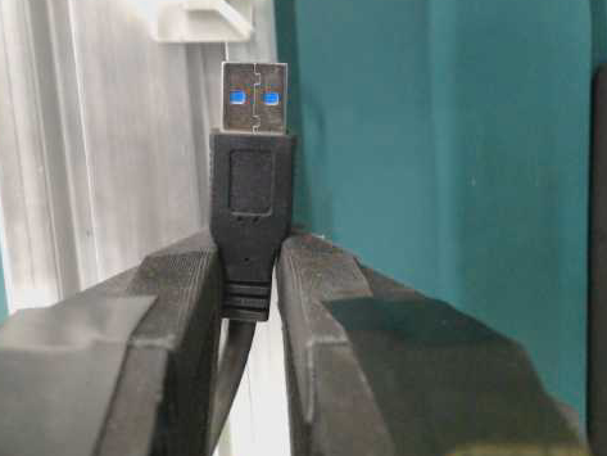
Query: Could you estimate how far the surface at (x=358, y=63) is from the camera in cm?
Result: Relative to the camera, the surface at (x=358, y=63) sits at a depth of 20.2 cm.
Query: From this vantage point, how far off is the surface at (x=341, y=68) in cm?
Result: In camera coordinates, the surface at (x=341, y=68) has a depth of 20.2 cm.
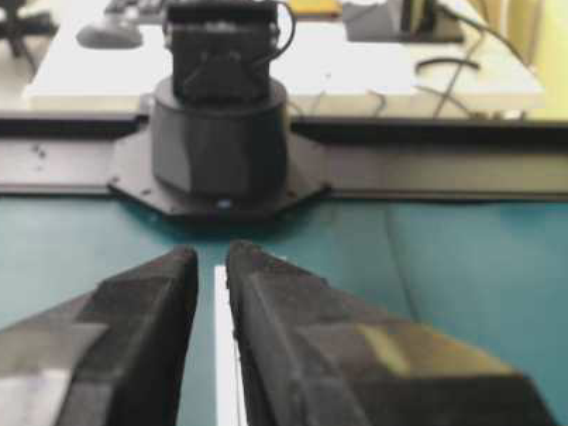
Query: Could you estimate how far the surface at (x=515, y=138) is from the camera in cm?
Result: Relative to the camera, the surface at (x=515, y=138) sits at a depth of 96.3 cm.
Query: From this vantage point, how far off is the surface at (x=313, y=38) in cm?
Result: In camera coordinates, the surface at (x=313, y=38) has a depth of 125.8 cm.
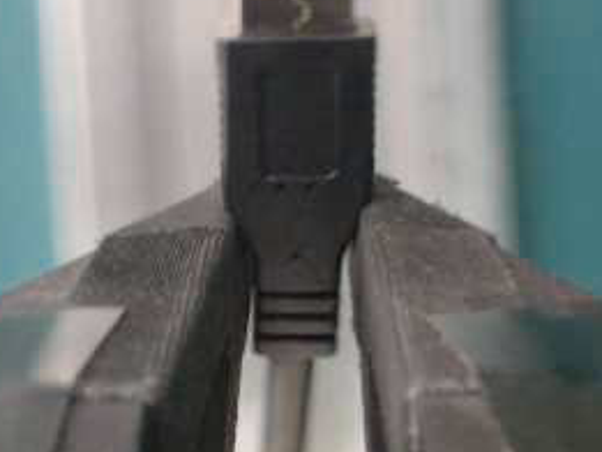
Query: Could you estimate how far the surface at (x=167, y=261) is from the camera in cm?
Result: Relative to the camera, the surface at (x=167, y=261) sits at a depth of 11.9 cm.
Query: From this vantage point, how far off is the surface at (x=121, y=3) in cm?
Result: In camera coordinates, the surface at (x=121, y=3) has a depth of 21.5 cm.
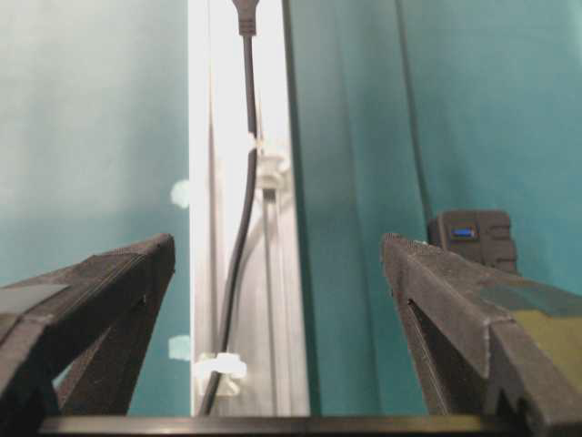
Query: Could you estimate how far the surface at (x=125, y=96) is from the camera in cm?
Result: Relative to the camera, the surface at (x=125, y=96) sits at a depth of 38.0 cm.
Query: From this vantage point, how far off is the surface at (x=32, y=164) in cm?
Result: In camera coordinates, the surface at (x=32, y=164) has a depth of 35.6 cm.
